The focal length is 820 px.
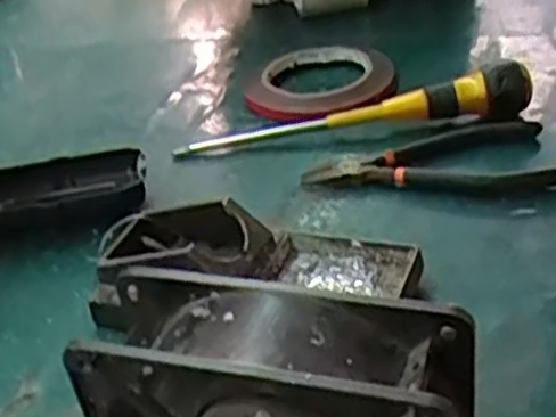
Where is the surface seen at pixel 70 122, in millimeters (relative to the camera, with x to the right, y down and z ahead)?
(-163, -68, 649)

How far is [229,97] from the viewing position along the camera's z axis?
0.64m

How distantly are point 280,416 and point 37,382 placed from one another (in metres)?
0.20

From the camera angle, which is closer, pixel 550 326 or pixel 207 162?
pixel 550 326

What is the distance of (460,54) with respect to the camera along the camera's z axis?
2.243 feet

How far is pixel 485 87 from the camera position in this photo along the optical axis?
536 millimetres

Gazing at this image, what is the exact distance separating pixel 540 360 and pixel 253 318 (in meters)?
0.18

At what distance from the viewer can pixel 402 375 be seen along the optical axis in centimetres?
24.3

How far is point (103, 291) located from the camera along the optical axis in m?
0.43

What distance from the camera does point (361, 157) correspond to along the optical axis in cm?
52.4

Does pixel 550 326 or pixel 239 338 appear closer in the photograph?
pixel 239 338

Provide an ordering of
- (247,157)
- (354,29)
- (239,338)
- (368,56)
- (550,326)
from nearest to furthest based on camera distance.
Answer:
(239,338) < (550,326) < (247,157) < (368,56) < (354,29)

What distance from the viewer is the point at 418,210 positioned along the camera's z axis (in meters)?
0.48

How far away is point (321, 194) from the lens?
0.51 metres

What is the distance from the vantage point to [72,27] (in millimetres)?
845

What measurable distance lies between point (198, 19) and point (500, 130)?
584 millimetres

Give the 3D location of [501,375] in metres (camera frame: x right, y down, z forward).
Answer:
(0.102, 0.076, 0.369)

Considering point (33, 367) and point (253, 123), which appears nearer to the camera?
point (33, 367)

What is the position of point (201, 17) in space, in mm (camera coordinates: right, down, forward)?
(-96, -238, 1025)

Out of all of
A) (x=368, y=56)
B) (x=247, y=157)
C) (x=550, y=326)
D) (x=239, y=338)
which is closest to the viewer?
(x=239, y=338)

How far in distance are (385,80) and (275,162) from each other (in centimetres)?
11.7

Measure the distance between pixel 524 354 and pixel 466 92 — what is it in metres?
0.21

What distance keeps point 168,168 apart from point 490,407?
0.29m
